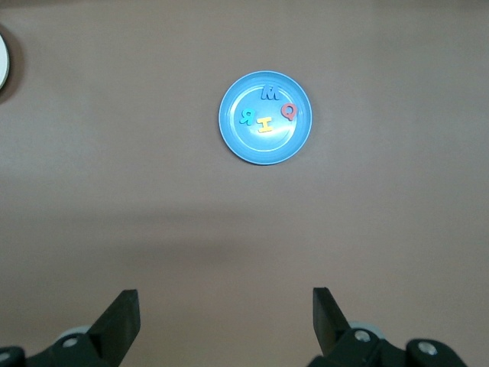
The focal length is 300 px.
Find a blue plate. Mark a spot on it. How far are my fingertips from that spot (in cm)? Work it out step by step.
Where the fingertips would meet: at (226, 292), depth ≈ 16.4 cm
Blue plate: at (265, 112), depth ≈ 64.3 cm
Ahead = object depth - fingertip depth = 64.3 - 16.4 = 47.9 cm
Right of the fingertips ≈ 5.3 cm
Down from the fingertips ≈ -21.6 cm
Total distance = √(ahead² + right² + down²) = √(47.9² + 5.3² + (-21.6)²) = 52.8 cm
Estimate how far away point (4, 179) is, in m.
0.663
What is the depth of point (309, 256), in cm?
66.3
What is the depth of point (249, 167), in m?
0.655
